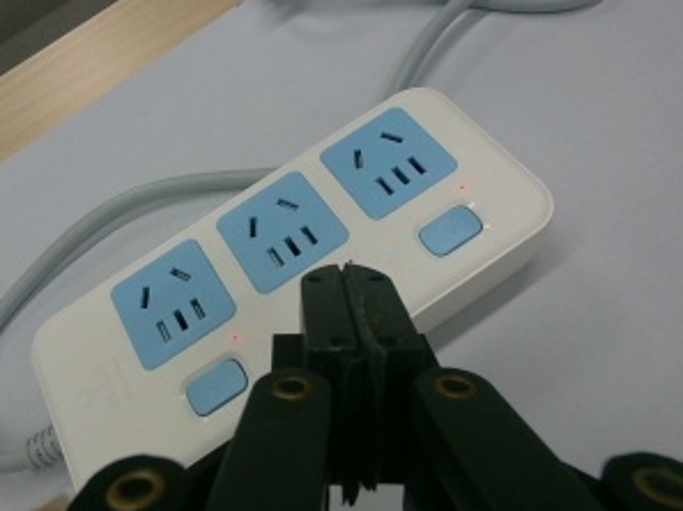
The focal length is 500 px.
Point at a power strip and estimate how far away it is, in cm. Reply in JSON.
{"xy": [408, 199], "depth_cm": 15.9}
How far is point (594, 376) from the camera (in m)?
0.156
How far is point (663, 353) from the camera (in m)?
0.155
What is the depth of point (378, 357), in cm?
7.9
